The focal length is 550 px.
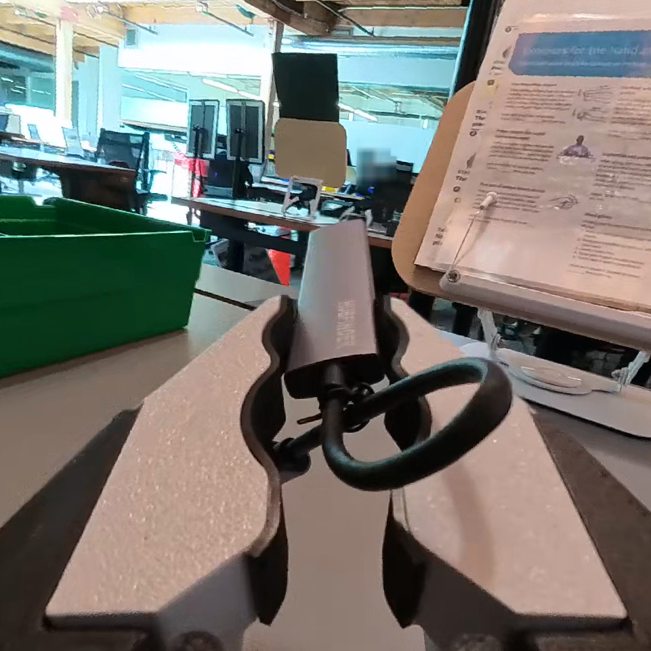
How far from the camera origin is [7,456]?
0.297m

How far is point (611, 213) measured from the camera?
1.537 feet

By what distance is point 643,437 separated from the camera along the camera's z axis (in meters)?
0.462

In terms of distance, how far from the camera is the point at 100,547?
69 mm

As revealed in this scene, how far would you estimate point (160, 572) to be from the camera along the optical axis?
0.218 ft

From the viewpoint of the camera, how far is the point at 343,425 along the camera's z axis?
0.372ft

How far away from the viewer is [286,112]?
2.169 m

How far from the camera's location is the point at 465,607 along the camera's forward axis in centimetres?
6.5
